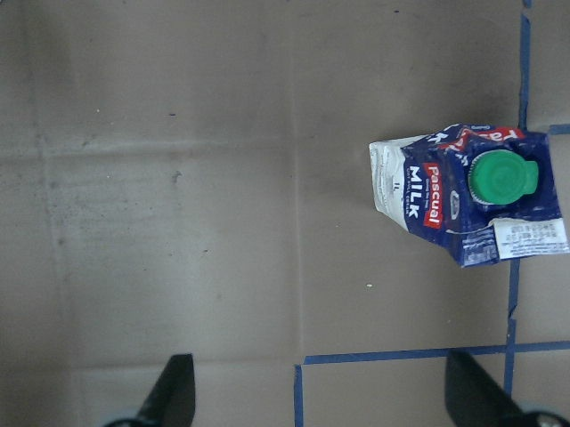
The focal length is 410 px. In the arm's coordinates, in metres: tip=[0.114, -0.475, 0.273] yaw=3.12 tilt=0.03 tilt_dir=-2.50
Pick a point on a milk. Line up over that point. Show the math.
Milk: at (464, 196)
Spot straight below the gripper: (293, 243)
Offset right in the image ~ 0.096 m
Offset up in the image ~ 0.058 m
Image right, in the arm's axes = (cos(yaw), sin(yaw)) = (cos(3.12), sin(3.12)) = (-1.000, 0.022)
Image up, in the arm's axes = (-sin(yaw), cos(yaw)) = (-0.022, -1.000)
Move = offset right * image right + offset up * image up = 0.096 * (-1.000, 0.022) + 0.058 * (-0.022, -1.000) = (-0.097, -0.056) m
Target = tip + move = (0.114, -0.475) + (-0.097, -0.056) = (0.017, -0.531) m
Distance to move = sqrt((-0.097)**2 + (-0.056)**2) = 0.112 m
Lined up before the move (within 0.02 m)? 0.112 >= 0.02, so no
